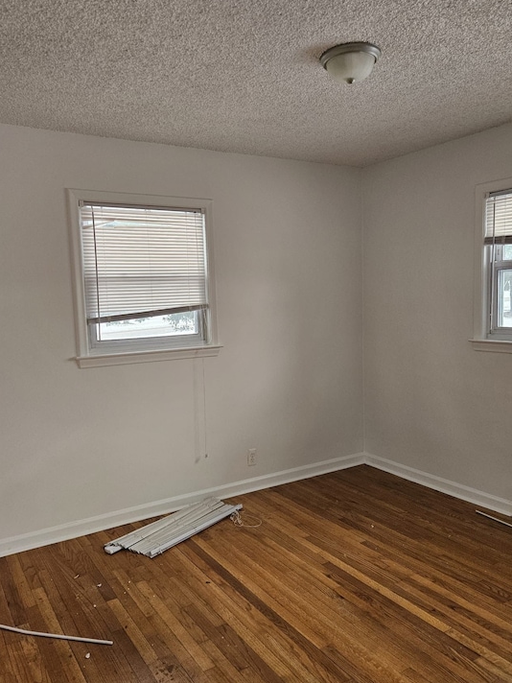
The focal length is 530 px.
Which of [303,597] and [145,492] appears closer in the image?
[303,597]

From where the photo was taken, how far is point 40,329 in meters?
3.25

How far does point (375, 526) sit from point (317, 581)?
0.81 meters

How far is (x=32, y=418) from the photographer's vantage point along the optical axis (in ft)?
10.7

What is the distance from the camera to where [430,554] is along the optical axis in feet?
10.1

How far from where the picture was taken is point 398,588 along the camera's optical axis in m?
2.73

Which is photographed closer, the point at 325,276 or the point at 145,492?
the point at 145,492

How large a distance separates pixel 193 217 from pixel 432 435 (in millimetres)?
2440

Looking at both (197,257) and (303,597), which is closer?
(303,597)

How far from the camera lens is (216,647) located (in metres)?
2.28

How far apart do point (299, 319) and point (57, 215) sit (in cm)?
200

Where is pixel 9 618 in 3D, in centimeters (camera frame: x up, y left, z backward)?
(-134, 119, -253)

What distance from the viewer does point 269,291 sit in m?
4.18

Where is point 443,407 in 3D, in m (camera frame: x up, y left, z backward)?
(-0.49, -1.41, -4.03)

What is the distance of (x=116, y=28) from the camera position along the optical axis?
2.06 meters

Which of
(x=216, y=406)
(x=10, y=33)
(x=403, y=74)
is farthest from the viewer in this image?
(x=216, y=406)

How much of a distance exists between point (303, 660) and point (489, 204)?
2991 millimetres

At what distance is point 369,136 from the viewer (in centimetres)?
366

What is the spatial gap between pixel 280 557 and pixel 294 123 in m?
2.61

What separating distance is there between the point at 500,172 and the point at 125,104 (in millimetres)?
2387

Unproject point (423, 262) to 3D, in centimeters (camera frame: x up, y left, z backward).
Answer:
(60, -127, -410)

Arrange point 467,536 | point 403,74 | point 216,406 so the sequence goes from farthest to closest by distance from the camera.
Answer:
1. point 216,406
2. point 467,536
3. point 403,74

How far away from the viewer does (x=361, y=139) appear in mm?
3724
